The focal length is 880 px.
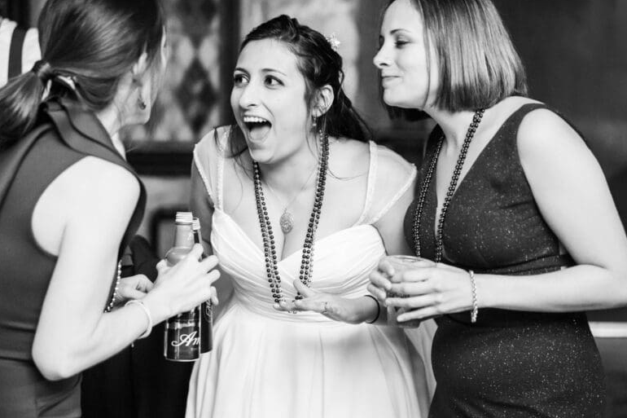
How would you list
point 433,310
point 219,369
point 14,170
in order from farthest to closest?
point 219,369
point 433,310
point 14,170

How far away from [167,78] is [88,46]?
305 cm

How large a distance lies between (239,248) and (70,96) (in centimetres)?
93

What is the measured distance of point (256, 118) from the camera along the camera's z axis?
2374mm

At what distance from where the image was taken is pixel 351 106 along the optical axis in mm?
2616

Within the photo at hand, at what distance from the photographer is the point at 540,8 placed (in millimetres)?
4732

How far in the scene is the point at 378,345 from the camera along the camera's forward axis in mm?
2381

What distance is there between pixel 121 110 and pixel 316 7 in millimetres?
2984

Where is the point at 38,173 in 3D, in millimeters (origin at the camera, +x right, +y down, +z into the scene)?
(-465, -61, 1468)

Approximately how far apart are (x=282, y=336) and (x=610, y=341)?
2974mm

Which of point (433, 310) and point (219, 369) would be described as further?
point (219, 369)

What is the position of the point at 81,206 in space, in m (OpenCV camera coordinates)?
(-0.38, 0.00, 1.43)

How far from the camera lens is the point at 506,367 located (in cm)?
193

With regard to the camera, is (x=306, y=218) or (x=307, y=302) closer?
(x=307, y=302)

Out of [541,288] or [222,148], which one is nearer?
[541,288]

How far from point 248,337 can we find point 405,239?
1.64 feet

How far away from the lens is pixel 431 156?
2.24 metres

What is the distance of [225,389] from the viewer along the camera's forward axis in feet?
7.54

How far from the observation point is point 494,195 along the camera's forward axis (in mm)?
1950

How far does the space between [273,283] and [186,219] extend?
550mm

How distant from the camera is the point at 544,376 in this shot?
1.91 m

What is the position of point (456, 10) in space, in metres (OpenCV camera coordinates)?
(0.34, -0.47, 2.08)

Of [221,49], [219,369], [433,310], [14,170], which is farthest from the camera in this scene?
[221,49]
